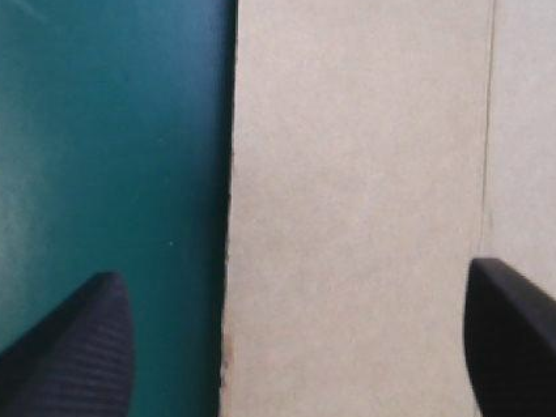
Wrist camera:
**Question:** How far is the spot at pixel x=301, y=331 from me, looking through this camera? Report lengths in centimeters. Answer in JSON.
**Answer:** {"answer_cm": 24.7}

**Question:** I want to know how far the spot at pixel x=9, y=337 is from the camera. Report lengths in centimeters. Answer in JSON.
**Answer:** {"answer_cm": 23.4}

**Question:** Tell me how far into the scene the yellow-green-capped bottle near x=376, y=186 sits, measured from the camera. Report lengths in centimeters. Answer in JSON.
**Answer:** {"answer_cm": null}

